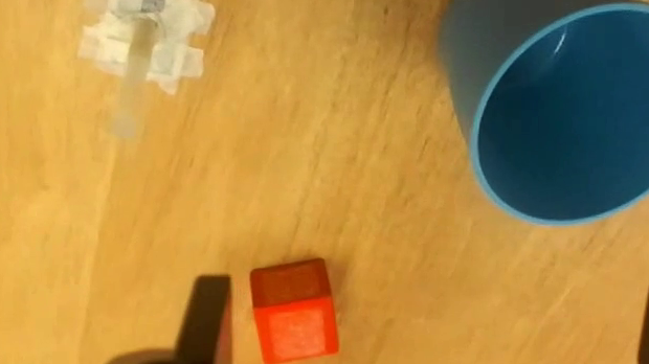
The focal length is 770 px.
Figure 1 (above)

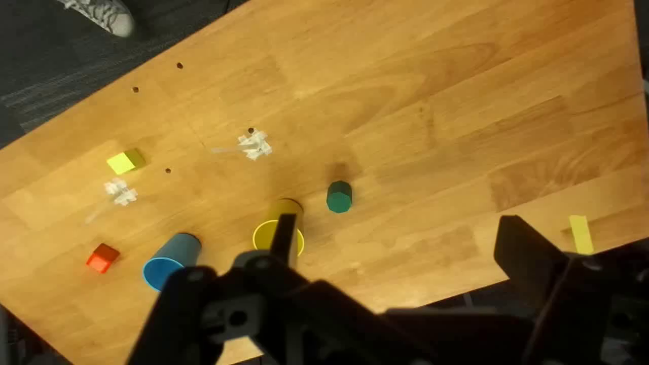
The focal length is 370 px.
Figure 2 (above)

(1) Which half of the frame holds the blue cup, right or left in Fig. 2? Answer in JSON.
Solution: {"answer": "left"}
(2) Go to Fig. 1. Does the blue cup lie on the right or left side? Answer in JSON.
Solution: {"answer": "right"}
